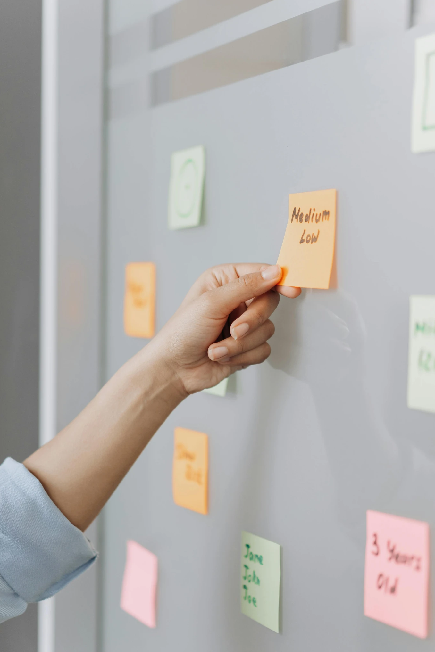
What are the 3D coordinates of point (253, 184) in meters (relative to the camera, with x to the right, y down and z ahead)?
(0.04, -0.15, 0.64)

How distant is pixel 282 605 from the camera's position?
60 centimetres

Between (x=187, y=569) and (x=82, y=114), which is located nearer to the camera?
(x=187, y=569)

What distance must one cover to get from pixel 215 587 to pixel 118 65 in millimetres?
740

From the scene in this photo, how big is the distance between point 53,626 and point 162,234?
69cm

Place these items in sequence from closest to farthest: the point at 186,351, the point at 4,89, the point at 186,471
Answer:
1. the point at 186,351
2. the point at 186,471
3. the point at 4,89

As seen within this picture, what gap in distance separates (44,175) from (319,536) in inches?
28.7

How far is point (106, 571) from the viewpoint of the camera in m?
0.94

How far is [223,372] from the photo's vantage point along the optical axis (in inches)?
25.2

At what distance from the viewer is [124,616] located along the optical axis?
0.88 m

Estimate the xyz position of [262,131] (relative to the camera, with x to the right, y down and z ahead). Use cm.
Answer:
(5, -20, 62)

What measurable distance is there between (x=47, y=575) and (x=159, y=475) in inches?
8.7

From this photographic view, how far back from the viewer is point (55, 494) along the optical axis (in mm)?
619

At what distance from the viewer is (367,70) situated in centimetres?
51

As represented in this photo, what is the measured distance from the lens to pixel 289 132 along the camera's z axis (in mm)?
592

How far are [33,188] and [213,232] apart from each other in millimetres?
426

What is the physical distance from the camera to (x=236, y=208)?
26.2 inches

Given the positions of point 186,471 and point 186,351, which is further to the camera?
point 186,471

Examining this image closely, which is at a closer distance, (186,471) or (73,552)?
(73,552)

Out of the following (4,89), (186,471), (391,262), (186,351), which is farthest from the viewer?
(4,89)

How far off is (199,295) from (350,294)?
0.17 metres

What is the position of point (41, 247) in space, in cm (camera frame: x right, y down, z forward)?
(-30, -13, 99)

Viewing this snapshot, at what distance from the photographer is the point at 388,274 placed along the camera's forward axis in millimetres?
500
